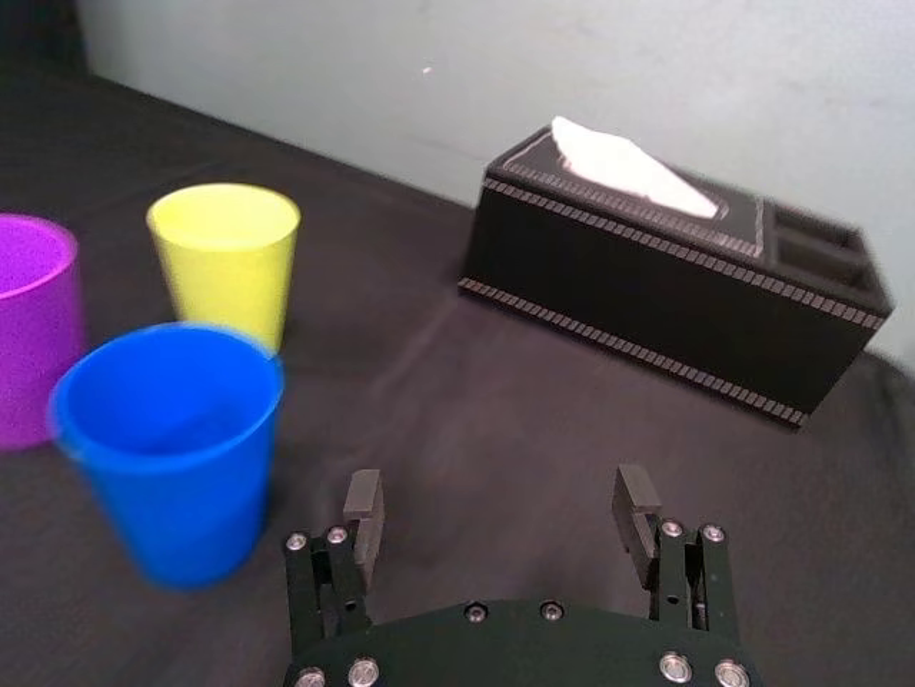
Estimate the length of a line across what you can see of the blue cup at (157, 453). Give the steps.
Physical span ≈ 8.7 cm
Edges: (140, 569), (177, 322)
Apparent span = √((177 - 140)² + (569 - 322)²) = 250 px
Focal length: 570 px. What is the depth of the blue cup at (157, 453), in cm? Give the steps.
Distance = focal length · physical span / apparent span = 570 · 8.7 / 250 = 19.8 cm
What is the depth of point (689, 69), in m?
0.616
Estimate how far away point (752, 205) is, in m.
0.382
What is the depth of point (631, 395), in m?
0.350
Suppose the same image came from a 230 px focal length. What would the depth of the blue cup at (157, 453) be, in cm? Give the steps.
Distance = focal length · physical span / apparent span = 230 · 8.7 / 250 = 8.0 cm
